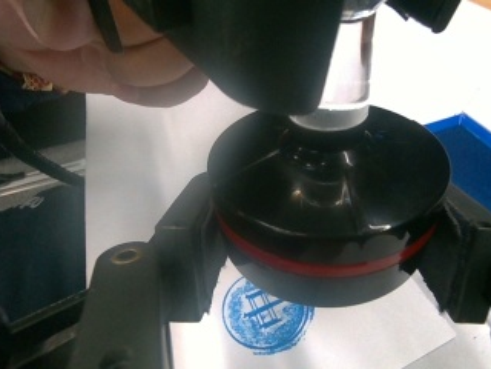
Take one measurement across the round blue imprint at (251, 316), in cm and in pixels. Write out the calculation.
Real size: about 4.1 cm
Edges: (222, 304), (301, 338)
Size in the image = sqrt((301 - 222)^2 + (338 - 304)^2) = 86 px
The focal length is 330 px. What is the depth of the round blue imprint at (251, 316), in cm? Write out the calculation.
Distance from the camera = focal length * real size / size in the image = 330 * 4.1 / 86 = 15.7 cm
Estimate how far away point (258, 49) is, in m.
0.041
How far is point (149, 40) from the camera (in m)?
0.111
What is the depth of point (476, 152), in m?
0.216
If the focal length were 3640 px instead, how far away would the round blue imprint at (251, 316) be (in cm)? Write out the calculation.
Distance from the camera = focal length * real size / size in the image = 3640 * 4.1 / 86 = 173.5 cm
